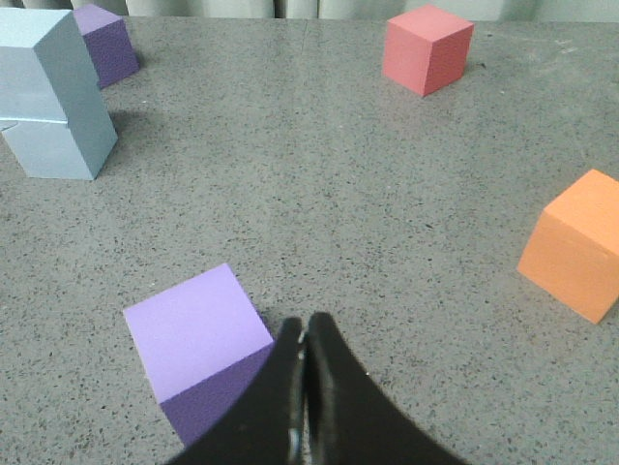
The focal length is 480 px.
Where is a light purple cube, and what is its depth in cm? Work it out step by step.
Position in the image: (203, 339)
Opposite edges: (150, 381), (258, 316)
Size in the image = sqrt((258 - 150)^2 + (381 - 316)^2) = 126 px
Real size: about 6.0 cm
Depth = focal length * real size / size in the image = 480 * 6.0 / 126 = 22.9 cm
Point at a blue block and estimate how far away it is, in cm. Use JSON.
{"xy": [56, 128], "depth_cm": 37.8}
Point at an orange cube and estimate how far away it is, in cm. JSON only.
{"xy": [571, 256], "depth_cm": 29.9}
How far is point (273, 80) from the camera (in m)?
0.522
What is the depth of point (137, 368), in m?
0.297
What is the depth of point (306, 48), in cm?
56.9
